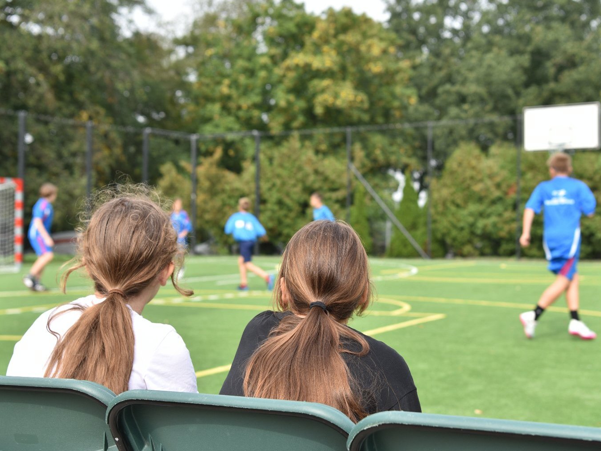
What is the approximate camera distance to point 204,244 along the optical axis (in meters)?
28.0

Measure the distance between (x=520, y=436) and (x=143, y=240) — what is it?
135cm

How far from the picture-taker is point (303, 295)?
191 cm

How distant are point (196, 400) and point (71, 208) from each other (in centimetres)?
2425

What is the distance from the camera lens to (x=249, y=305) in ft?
33.4

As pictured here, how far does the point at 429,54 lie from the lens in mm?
38633

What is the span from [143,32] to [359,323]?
101 ft

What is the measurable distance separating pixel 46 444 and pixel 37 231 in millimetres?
11399

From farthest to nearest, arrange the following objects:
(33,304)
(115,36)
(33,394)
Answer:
1. (115,36)
2. (33,304)
3. (33,394)

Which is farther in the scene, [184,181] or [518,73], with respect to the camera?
[518,73]

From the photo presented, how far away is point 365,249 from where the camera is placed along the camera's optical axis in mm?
2009

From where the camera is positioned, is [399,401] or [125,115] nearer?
[399,401]

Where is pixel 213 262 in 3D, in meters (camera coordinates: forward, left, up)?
(21.80, 2.59, -1.09)

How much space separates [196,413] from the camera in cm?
142

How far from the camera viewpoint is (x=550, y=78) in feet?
114

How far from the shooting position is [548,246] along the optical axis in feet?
24.5

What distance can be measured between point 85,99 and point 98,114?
2.93ft

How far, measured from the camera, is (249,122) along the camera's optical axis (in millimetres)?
33799

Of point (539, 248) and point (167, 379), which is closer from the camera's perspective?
point (167, 379)

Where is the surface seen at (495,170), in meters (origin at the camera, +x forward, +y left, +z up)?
(24.42, -6.57, 1.84)

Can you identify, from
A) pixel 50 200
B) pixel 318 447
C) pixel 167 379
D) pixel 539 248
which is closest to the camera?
pixel 318 447

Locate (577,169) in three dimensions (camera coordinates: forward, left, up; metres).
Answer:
(23.44, -8.97, 1.81)

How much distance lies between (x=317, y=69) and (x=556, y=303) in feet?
75.9
